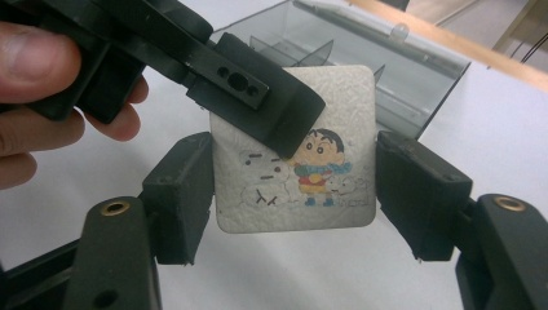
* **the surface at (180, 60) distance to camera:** 3.2 inches.
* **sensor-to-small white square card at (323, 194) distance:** 3.4 inches.
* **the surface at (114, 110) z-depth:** 4.2 inches.
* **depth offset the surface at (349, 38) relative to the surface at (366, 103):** 7.2 inches.
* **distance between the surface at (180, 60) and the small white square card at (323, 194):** 2.3 inches.
